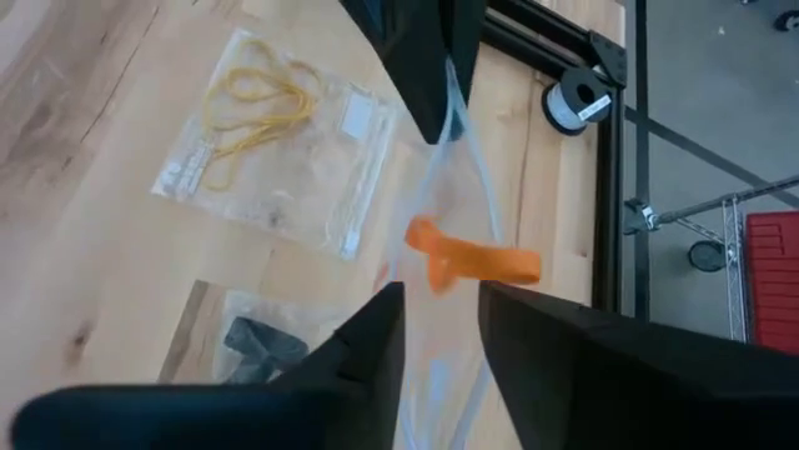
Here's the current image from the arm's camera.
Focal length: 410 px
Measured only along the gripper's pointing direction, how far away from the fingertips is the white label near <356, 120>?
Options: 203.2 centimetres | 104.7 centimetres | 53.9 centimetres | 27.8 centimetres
27.8 centimetres
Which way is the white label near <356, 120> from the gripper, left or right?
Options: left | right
left
